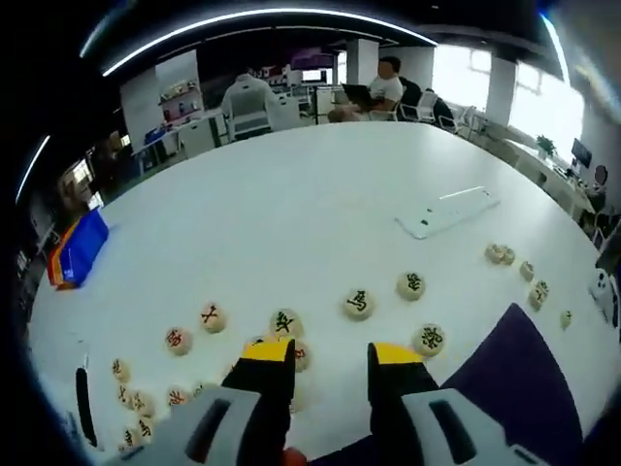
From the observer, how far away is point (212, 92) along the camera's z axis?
120.31 inches

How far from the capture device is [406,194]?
299 mm

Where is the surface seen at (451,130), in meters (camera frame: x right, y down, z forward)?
(2.256, -2.130, 2.676)

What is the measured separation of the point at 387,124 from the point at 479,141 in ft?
13.369

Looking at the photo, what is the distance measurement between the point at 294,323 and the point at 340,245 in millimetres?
105

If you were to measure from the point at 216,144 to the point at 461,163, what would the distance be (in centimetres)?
287.4

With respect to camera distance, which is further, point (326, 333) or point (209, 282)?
point (209, 282)

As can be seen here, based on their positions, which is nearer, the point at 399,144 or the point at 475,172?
the point at 475,172

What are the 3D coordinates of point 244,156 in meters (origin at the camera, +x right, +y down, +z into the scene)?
(-0.203, -0.233, 0.446)

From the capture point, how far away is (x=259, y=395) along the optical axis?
6.0cm

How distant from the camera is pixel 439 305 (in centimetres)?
16.8

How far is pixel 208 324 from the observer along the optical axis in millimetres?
151

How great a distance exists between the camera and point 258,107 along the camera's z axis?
1784 millimetres

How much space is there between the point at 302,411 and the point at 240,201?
29.3 centimetres

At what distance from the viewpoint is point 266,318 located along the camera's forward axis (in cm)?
16.7

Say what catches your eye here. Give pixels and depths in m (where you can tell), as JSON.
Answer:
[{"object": "white table", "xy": [320, 204], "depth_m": 0.283}, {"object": "black remote", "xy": [85, 417]}, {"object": "flat white strip", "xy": [446, 211], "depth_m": 0.271}, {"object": "purple chessboard", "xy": [509, 374]}]

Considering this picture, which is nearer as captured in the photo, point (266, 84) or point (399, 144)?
point (399, 144)

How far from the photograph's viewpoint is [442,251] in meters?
0.215
